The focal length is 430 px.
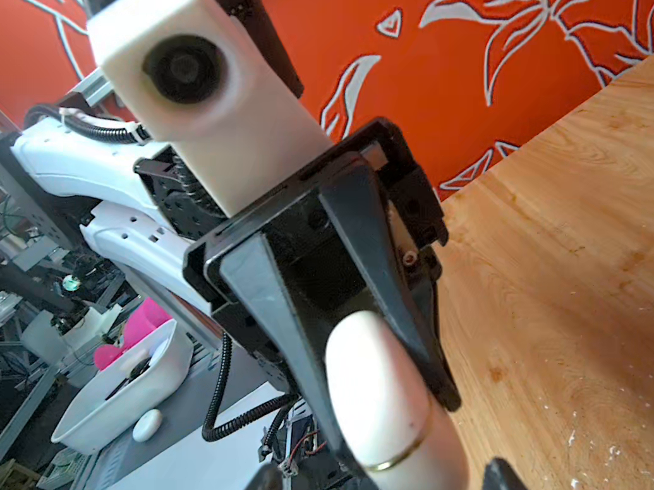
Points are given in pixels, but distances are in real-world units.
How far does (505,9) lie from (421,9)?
0.136 meters

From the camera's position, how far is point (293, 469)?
45.9 cm

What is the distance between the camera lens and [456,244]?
1.912 feet

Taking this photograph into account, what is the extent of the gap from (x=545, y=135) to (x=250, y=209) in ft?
2.052

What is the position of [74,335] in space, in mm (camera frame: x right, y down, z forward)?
(-678, 231, 1274)

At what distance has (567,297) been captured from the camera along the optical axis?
1.305ft

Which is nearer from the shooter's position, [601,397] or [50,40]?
[601,397]

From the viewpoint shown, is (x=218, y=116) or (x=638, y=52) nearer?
(x=218, y=116)

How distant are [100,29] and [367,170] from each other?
3.52 inches

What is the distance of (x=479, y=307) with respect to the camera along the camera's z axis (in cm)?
46.6

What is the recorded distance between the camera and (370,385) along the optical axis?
0.329 feet

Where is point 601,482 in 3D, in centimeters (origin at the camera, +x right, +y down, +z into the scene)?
(19.1, 15.4, 27.2)

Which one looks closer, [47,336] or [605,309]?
[605,309]

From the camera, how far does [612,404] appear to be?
0.301 meters

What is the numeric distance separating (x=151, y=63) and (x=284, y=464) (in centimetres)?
43.3

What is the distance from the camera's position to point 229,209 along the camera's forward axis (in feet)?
0.566

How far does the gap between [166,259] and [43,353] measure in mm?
1200

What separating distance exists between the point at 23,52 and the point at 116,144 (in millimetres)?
359

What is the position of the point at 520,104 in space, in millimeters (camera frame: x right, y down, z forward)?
(335, -227, 690)

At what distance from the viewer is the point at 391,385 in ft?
0.326

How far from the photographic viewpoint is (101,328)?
1.266 meters

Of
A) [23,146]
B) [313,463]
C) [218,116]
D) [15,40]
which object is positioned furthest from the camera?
[15,40]

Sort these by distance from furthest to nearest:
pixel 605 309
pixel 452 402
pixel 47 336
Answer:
pixel 47 336 > pixel 605 309 > pixel 452 402
